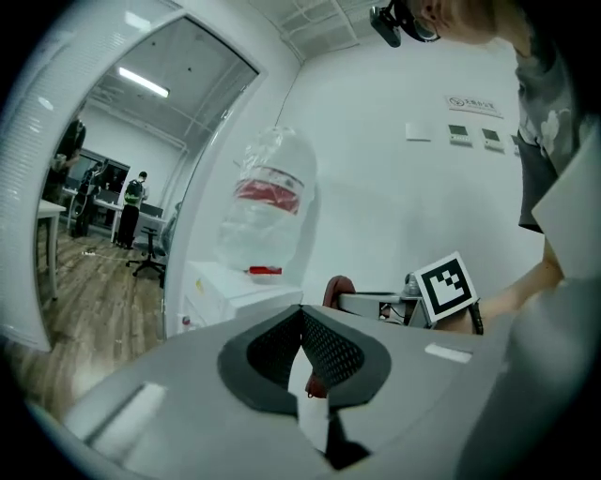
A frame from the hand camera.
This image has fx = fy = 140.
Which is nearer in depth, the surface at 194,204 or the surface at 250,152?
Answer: surface at 250,152
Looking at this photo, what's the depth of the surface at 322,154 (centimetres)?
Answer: 56.5
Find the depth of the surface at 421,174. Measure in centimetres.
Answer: 34.2
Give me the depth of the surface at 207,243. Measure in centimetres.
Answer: 74.1
